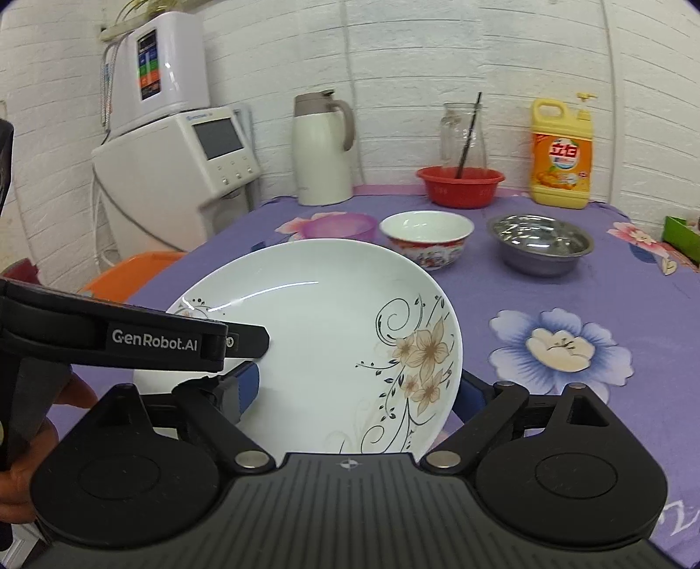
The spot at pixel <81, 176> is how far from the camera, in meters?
About 0.70 m
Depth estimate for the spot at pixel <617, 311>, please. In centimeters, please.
About 26 cm
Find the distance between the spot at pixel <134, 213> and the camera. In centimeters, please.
About 72 cm
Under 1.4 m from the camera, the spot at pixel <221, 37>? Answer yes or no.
Yes
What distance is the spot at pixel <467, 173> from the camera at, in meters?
About 0.59 m
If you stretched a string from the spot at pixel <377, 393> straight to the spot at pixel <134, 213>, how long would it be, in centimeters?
About 87 cm
